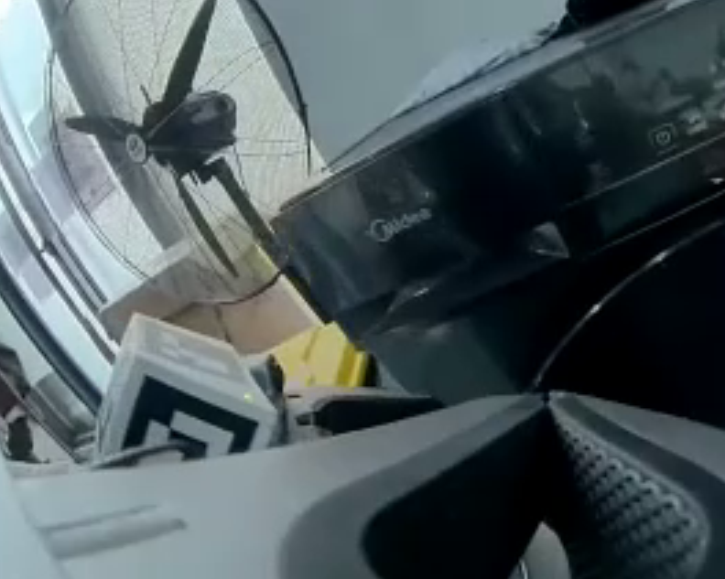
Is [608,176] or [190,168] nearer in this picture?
[608,176]

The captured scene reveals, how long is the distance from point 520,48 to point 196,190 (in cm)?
80.2

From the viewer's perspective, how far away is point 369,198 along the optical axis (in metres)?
0.290

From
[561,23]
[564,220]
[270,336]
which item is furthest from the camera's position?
[270,336]

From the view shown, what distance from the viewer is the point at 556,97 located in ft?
0.708

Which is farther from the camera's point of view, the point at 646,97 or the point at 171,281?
the point at 171,281

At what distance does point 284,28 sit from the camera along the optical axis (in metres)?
1.002

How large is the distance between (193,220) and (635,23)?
988 millimetres

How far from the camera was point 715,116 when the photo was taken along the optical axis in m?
0.185

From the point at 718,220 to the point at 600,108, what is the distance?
130 millimetres

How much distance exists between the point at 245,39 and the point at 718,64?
97.9cm

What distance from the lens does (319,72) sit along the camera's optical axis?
1.034 m

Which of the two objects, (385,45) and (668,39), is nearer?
(668,39)

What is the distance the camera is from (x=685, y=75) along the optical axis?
18.0 centimetres

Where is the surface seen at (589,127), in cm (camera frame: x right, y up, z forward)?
(13.5, 10.0, 21.8)

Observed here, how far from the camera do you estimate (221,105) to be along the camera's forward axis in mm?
982

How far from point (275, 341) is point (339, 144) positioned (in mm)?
692

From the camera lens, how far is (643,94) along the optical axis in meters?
0.196

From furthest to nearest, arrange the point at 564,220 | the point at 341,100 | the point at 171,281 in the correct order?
1. the point at 171,281
2. the point at 341,100
3. the point at 564,220

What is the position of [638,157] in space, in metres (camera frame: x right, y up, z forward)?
(0.173, 0.083, 0.218)

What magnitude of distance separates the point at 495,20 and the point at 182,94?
71.2 centimetres

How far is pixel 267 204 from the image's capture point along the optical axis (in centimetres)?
108.9

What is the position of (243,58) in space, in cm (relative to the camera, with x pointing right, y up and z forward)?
(-31.2, 50.8, 93.8)
